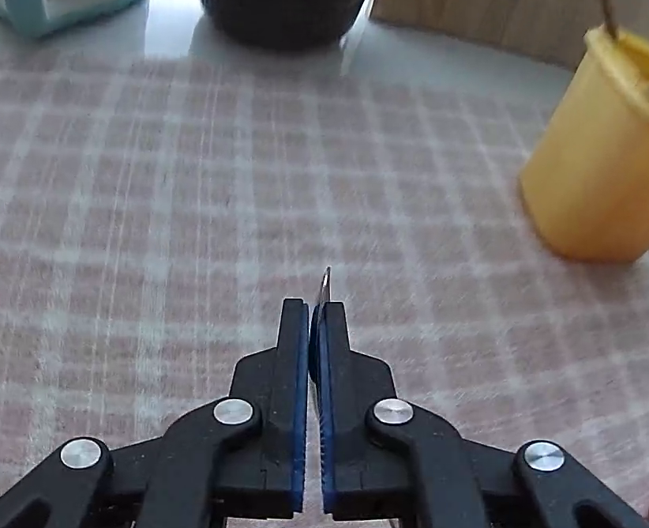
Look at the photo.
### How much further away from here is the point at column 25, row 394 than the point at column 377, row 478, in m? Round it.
0.11 m

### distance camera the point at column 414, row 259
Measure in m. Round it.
0.29 m

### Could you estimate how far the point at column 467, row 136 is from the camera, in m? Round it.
0.38 m

